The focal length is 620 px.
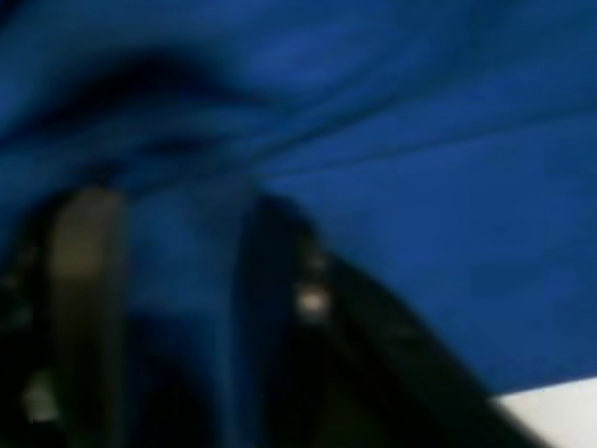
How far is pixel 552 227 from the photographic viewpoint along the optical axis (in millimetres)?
130

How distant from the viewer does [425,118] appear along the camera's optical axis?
126 mm

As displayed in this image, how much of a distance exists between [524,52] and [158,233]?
0.075 meters

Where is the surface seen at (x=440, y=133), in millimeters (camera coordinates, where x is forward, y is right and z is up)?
(127, 25, 16)

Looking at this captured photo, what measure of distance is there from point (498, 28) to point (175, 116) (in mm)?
61

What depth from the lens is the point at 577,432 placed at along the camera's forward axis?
141 mm

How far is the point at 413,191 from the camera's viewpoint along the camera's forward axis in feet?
0.412

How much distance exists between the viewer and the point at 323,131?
12.2cm

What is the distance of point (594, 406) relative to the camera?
0.467ft

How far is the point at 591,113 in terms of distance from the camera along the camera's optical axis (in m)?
0.131

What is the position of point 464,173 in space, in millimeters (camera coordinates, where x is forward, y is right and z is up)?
(127, 30, 9)

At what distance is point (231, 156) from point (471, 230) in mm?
48

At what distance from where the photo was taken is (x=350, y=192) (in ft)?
0.404

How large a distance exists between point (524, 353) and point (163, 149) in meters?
0.080

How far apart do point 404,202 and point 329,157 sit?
17mm

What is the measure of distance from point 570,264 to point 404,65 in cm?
4.9

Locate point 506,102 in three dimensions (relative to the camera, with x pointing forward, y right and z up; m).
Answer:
(0.129, 0.037, 0.022)

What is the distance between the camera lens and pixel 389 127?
0.410 ft
